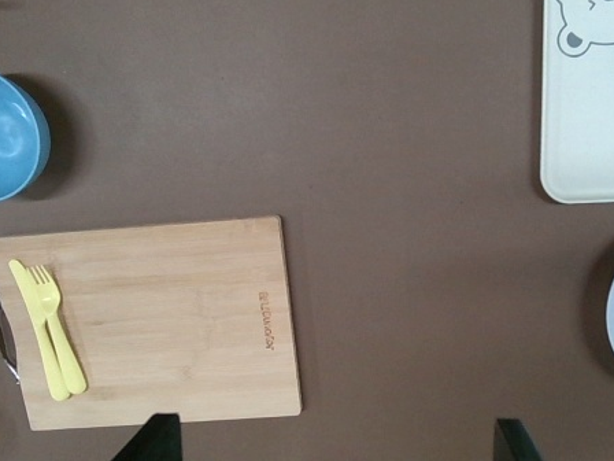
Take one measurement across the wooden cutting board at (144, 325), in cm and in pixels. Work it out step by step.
True span: about 32.6 cm
Opposite edges: (12, 336), (290, 315)
Span in the image = sqrt((290 - 12)^2 + (336 - 315)^2) = 279 px
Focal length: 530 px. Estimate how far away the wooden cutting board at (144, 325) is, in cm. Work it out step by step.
Distance = focal length * true span / span in the image = 530 * 32.6 / 279 = 61.9 cm
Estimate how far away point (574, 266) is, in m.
0.608
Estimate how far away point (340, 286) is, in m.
0.612
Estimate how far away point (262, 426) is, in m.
0.649
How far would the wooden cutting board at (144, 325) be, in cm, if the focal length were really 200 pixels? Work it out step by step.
Distance = focal length * true span / span in the image = 200 * 32.6 / 279 = 23.4 cm
